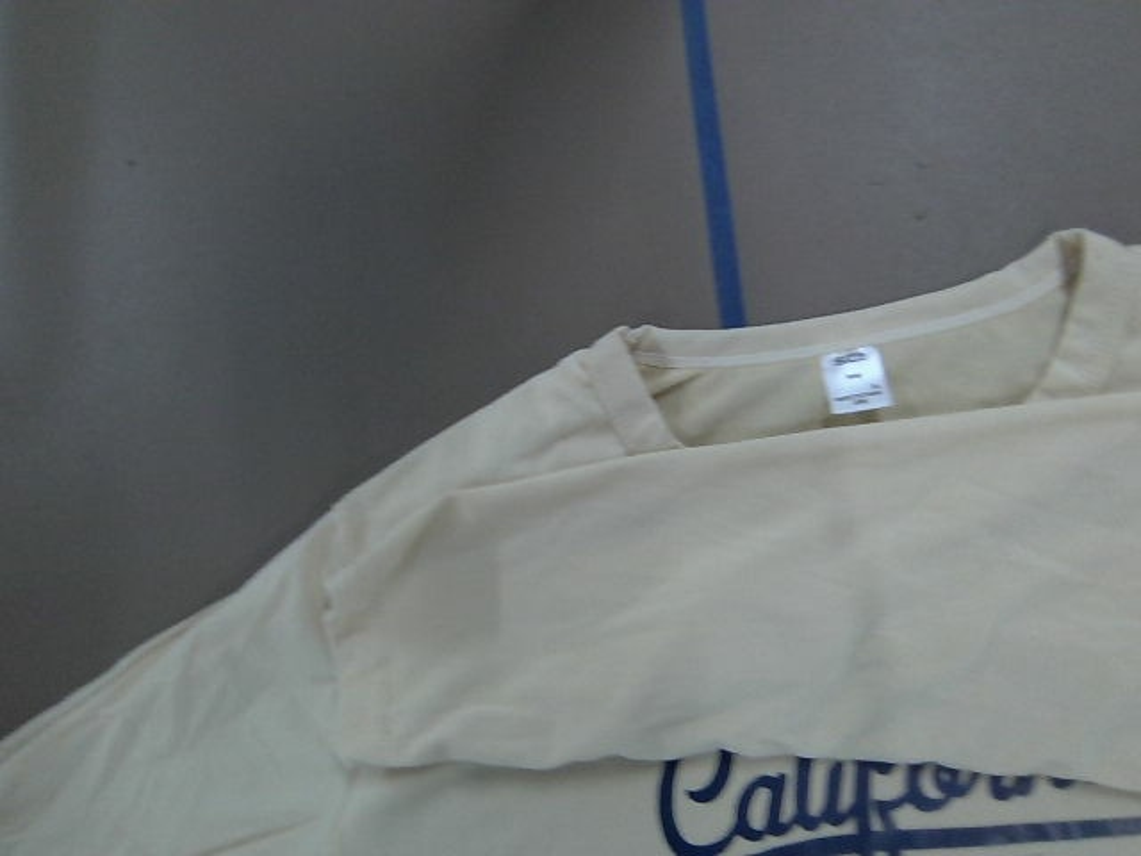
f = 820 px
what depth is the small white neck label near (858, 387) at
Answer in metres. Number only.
0.306
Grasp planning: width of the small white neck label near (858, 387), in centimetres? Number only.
2.1
